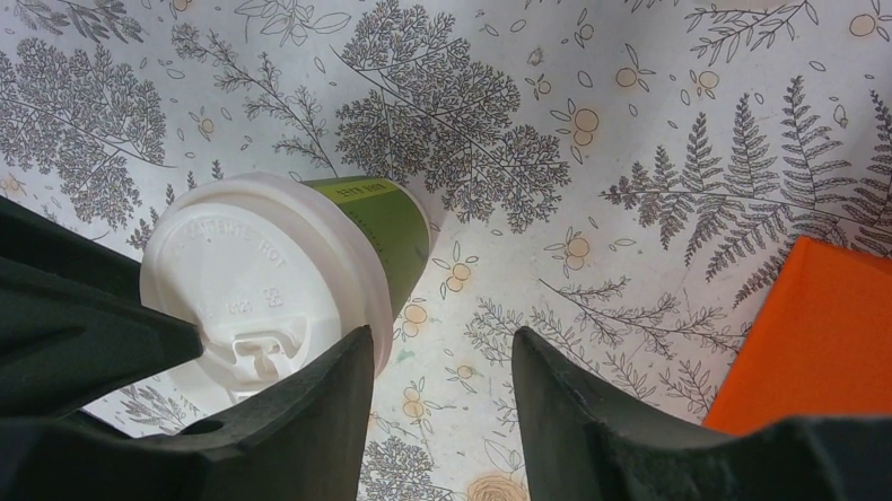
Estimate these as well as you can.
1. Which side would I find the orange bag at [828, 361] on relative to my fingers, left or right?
Right.
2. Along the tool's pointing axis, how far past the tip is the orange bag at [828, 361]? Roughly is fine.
0.01 m.
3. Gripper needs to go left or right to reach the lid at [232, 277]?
Left.
